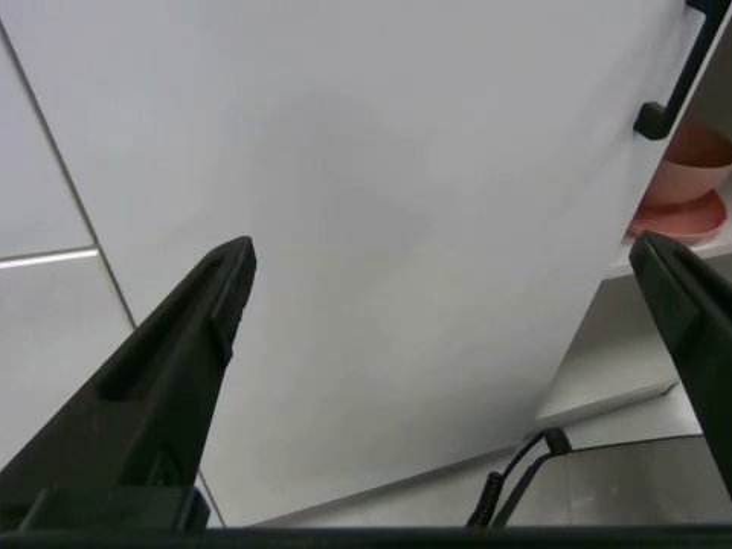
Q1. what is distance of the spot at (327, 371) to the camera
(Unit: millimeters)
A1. Approx. 388 millimeters.

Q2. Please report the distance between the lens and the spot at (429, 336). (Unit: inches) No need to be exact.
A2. Approx. 16 inches.

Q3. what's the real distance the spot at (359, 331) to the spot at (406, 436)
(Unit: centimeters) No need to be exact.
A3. Approx. 20 centimeters.

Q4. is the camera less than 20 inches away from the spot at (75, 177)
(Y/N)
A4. Y.

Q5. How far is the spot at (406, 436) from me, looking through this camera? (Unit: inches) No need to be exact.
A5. Approx. 20 inches.

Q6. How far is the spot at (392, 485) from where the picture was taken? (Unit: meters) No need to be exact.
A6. Approx. 0.69 meters.

